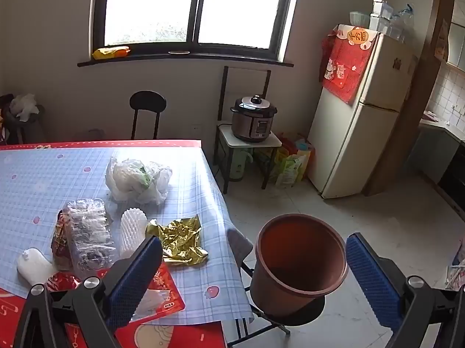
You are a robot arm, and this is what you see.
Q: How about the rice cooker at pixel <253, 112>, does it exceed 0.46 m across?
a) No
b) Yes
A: a
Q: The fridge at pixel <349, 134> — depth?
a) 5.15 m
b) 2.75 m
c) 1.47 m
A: c
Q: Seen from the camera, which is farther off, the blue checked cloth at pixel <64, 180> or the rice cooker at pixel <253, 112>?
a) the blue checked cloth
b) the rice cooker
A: b
